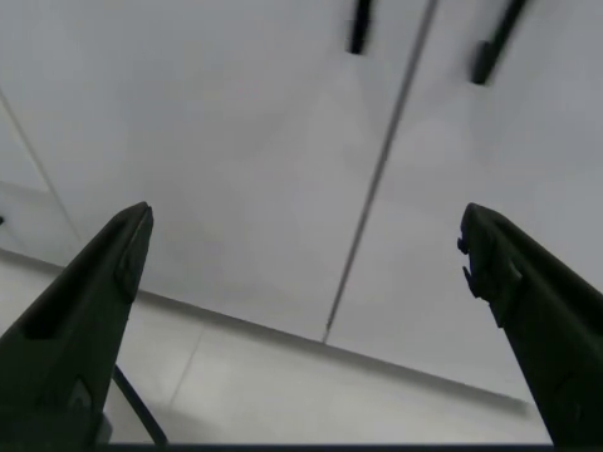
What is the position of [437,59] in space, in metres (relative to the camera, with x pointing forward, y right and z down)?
(0.276, 0.090, -0.111)

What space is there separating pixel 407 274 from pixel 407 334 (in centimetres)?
13.6

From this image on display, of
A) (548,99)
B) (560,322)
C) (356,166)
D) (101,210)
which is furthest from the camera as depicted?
(101,210)

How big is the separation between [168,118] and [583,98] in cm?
32.4

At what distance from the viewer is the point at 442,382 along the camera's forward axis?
68.5 cm

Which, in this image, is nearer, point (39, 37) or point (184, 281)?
point (39, 37)

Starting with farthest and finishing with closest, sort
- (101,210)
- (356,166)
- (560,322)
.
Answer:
(101,210), (356,166), (560,322)

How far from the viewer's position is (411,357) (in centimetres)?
60.3

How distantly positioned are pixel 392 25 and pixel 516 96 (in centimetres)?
9.8

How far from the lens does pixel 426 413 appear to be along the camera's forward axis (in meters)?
0.650

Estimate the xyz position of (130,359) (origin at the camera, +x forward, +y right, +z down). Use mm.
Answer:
(683, -293, 229)

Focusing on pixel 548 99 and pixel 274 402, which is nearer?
pixel 548 99

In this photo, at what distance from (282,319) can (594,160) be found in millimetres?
450

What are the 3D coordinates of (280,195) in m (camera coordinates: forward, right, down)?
(0.420, -0.022, -0.031)

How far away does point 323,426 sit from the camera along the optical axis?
633mm

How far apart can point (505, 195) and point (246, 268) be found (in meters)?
0.329

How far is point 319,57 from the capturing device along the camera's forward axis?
29.4 centimetres

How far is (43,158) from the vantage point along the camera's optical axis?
0.482 m

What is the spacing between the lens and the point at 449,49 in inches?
10.61

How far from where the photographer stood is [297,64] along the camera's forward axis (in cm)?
30.2

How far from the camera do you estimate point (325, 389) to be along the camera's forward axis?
2.193ft

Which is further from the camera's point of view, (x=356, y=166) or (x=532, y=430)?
(x=532, y=430)

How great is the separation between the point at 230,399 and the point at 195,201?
36.2cm
